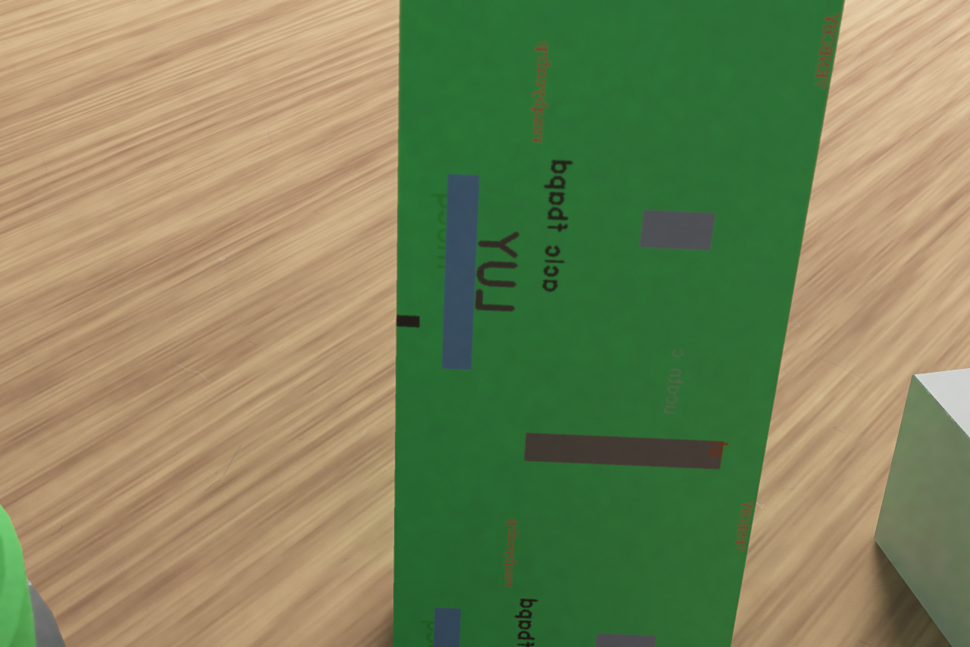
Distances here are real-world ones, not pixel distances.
Q: Distance from the spot at (774, 112) to the spot at (602, 289)?
A: 4.2 centimetres
Q: how far away is the spot at (470, 348) from the camera in this shot
A: 25.7 centimetres
Q: Estimate how far from the lens the spot at (805, 193) is.
A: 24.0 centimetres
Q: Checking: how far is the spot at (625, 438) from my camera right now?
A: 26.7 centimetres
Q: Camera distance of the spot at (769, 346)?
A: 25.6 centimetres
Q: Distance of the spot at (582, 459) from the lens?
A: 27.0 centimetres
Q: The spot at (602, 289) — depth?
A: 25.0 centimetres
